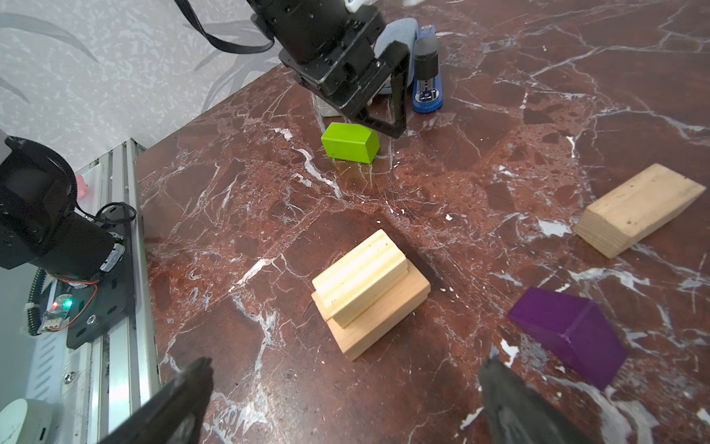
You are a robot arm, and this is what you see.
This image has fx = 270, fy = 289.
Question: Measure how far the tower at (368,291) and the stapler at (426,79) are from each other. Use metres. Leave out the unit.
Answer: 0.252

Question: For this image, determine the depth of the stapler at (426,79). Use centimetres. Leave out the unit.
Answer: 31.6

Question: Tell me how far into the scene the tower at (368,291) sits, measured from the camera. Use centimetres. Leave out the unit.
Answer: 17.6

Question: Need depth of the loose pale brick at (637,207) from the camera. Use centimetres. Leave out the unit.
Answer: 18.8

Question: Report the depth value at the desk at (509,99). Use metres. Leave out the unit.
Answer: 0.316

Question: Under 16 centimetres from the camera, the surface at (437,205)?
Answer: no

